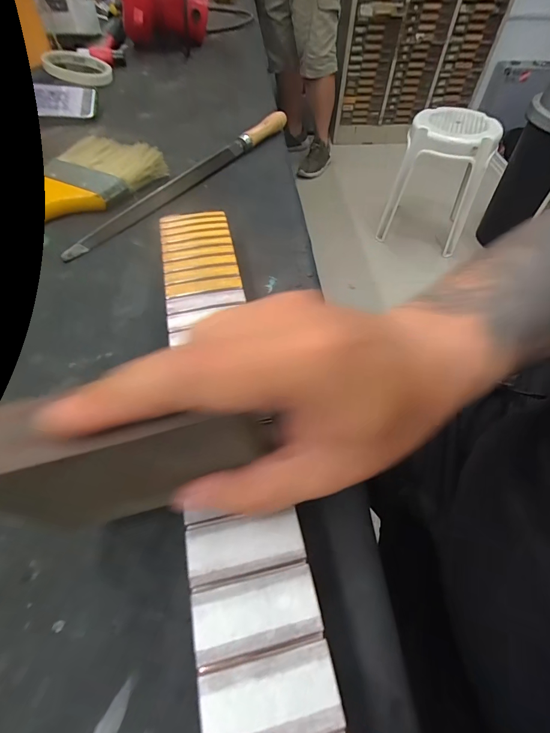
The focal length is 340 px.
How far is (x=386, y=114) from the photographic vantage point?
2.171 m

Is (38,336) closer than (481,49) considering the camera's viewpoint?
Yes

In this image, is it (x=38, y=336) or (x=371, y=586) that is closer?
(x=371, y=586)

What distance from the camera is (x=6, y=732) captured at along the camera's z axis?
0.136m

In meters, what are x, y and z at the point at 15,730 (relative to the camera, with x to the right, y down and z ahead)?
(-0.104, 0.146, 0.136)

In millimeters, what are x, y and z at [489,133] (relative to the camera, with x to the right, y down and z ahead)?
(766, -832, 1216)

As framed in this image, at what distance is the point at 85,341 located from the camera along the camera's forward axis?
9.87 inches

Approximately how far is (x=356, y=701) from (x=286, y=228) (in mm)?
340

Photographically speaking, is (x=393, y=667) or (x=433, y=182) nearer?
(x=393, y=667)

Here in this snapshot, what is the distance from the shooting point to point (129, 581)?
16.7cm

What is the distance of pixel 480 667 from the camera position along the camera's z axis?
251 millimetres

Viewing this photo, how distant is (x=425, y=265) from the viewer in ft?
5.155

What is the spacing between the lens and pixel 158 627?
0.516 feet

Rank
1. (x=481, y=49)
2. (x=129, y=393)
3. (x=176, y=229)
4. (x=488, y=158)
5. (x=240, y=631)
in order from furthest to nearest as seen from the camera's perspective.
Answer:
(x=481, y=49) → (x=488, y=158) → (x=176, y=229) → (x=240, y=631) → (x=129, y=393)

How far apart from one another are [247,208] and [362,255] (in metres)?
1.377

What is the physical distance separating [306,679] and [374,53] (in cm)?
266.1

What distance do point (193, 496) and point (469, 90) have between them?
2.825 metres

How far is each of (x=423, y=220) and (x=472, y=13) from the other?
107.9 cm

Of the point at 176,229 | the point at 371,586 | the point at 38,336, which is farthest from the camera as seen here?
the point at 176,229

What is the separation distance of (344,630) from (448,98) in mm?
2731

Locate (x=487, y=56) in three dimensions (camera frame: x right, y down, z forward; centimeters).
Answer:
(119.5, -174.1, 191.4)

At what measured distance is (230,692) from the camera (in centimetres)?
12.3

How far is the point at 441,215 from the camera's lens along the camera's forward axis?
5.587 ft
